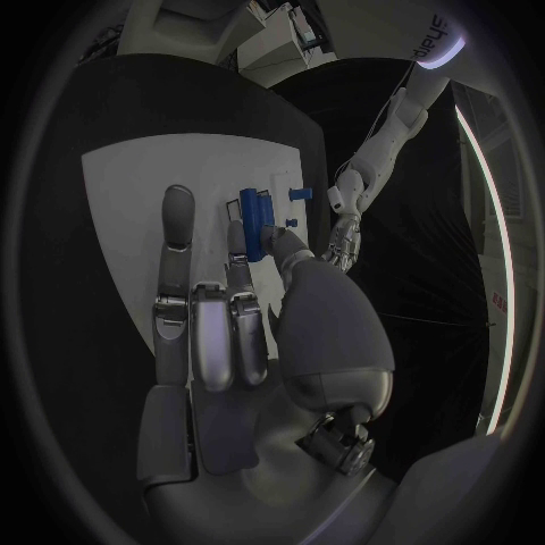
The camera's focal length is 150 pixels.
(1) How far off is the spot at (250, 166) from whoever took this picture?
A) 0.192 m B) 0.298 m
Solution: A
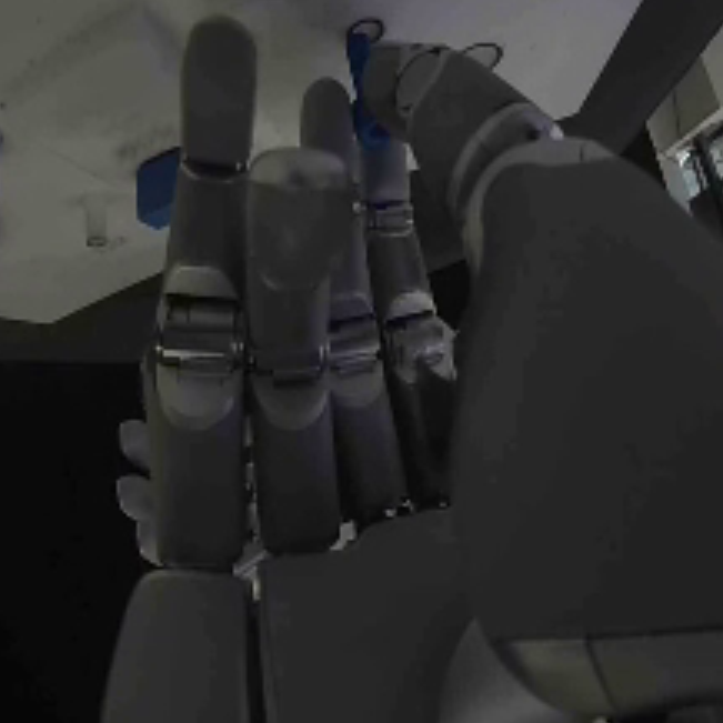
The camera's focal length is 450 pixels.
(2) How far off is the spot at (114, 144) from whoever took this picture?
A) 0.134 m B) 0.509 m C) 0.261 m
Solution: A
